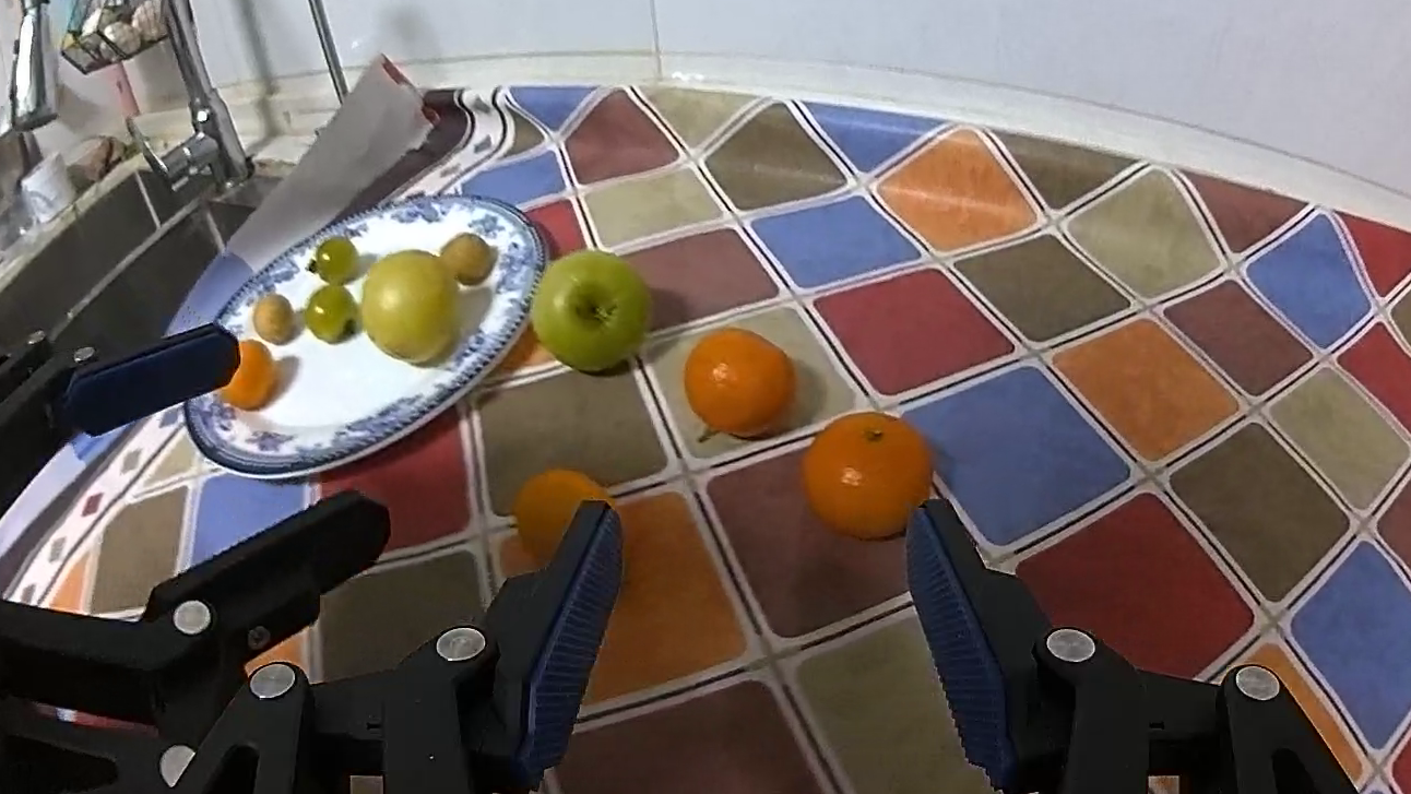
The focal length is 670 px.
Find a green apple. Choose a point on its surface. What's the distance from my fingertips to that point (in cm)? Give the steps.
Where the fingertips would meet: pixel (770, 518), depth ≈ 12.9 cm
Green apple: pixel (593, 304), depth ≈ 25.8 cm
Forward = object depth - fingertip depth = 25.8 - 12.9 = 12.9 cm
Right of the fingertips ≈ -6.8 cm
Down from the fingertips ≈ -4.8 cm
Straight-line distance = sqrt(forward^2 + right^2 + down^2) = sqrt(12.9^2 + (-6.8)^2 + (-4.8)^2) = 15.4 cm
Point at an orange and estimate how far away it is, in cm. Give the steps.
Position in the image: (866, 466)
Opposite edges: (827, 523), (906, 423)
Size in the image = sqrt((906 - 827)^2 + (523 - 423)^2) = 127 px
True size ≈ 4.0 cm
Depth = focal length * true size / size in the image = 670 * 4.0 / 127 = 21.1 cm
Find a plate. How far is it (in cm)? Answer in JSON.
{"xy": [345, 402], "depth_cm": 26.5}
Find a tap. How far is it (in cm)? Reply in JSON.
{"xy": [211, 151], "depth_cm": 49.3}
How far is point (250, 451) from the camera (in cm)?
23.1
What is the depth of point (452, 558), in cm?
21.1
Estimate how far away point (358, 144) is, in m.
0.418
